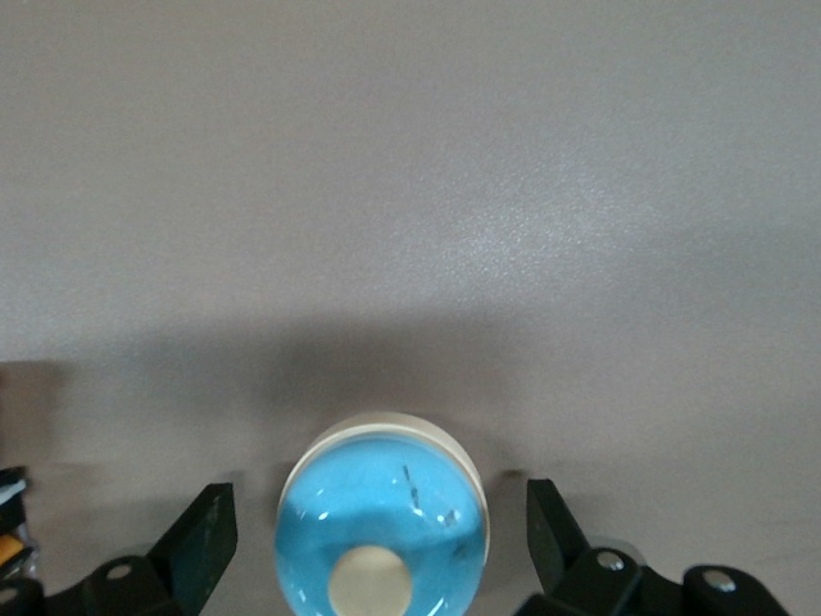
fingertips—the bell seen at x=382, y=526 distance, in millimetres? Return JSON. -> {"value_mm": 44}
